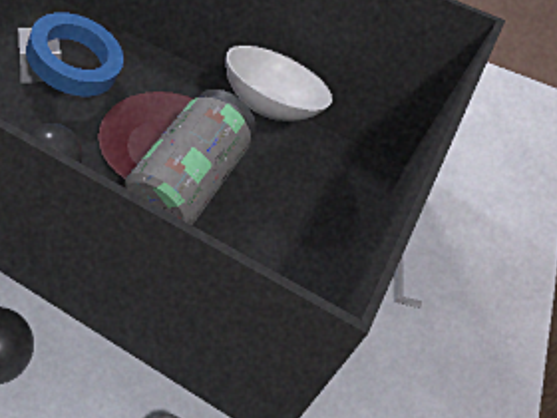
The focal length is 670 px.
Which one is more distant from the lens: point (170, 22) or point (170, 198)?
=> Point (170, 22)
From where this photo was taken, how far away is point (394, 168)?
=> Roughly 85.1 centimeters
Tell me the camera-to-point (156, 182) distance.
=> Roughly 62.6 centimeters
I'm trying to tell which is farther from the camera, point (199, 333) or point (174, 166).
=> Point (174, 166)
